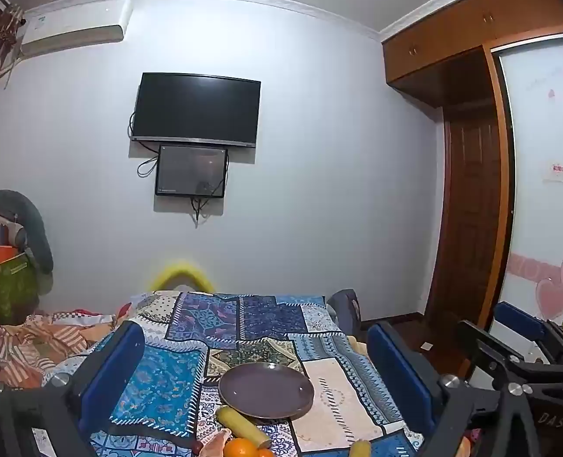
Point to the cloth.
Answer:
(168,384)

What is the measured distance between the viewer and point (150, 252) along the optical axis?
1433mm

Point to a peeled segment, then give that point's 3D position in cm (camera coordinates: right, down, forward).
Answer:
(214, 456), at (-8.6, 32.1, 26.8)

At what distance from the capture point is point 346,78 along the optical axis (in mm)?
1722

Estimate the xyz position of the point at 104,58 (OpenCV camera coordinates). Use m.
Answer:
(-1.078, -1.119, 1.169)

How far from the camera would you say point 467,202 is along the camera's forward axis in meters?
1.82

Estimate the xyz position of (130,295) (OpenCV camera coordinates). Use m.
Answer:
(-0.915, 0.398, 1.407)

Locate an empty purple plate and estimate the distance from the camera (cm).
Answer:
[266, 390], 47.8 cm

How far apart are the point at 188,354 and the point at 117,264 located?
3.653 feet

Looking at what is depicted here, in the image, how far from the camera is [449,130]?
1.96 m

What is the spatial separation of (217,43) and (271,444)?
1925 mm

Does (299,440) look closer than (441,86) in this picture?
Yes

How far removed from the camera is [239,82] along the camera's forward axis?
56.09 inches

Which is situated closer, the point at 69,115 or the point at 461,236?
the point at 69,115

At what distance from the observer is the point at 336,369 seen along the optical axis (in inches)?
22.88

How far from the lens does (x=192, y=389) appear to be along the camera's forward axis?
1.421 ft

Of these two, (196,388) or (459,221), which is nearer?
(196,388)

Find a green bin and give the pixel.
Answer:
(1, 279)

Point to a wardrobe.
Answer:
[549, 133]

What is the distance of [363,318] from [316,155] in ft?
4.32

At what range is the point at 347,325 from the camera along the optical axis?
1.60m

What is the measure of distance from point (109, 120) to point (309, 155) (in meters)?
1.27
